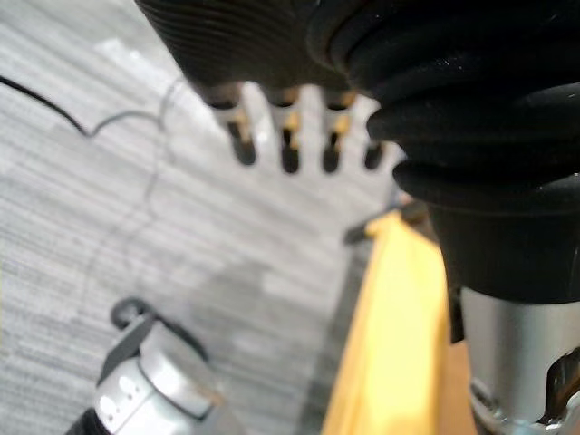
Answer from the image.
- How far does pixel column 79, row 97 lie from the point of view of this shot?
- That's 52.8 centimetres.
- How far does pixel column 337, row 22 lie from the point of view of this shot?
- That's 6.0 centimetres.
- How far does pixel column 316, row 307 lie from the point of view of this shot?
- That's 63.3 centimetres.
